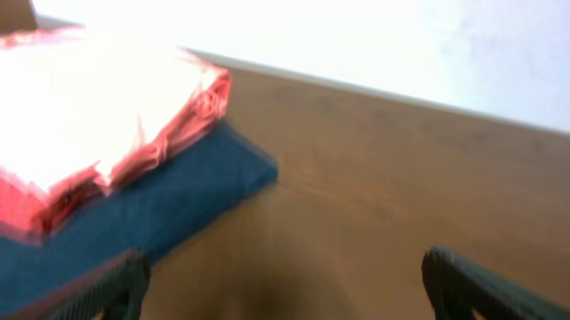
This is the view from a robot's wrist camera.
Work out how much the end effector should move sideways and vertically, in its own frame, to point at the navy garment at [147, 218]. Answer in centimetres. left by 11.1 / down by 7.1
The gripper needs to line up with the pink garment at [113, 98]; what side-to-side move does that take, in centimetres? left by 14.1
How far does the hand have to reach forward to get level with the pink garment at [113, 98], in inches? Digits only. 6.3
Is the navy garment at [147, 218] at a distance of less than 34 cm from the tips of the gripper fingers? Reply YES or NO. YES.
